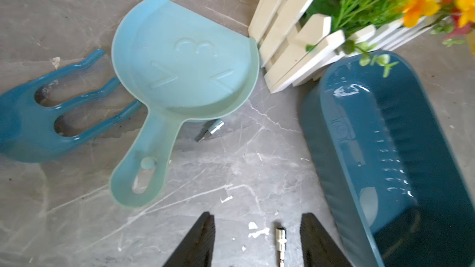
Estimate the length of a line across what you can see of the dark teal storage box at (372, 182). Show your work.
True size ≈ 16.9 cm
Edges: (327, 199), (452, 155)
Apparent size = √((452 - 327)² + (199 - 155)²) = 133 px
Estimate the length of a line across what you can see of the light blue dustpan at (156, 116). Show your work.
True size ≈ 20.2 cm
Edges: (116, 199), (205, 17)
Apparent size = √((205 - 116)² + (199 - 17)²) = 203 px
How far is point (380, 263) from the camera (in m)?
0.17
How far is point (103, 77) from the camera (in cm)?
18.9
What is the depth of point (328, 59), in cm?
19.0
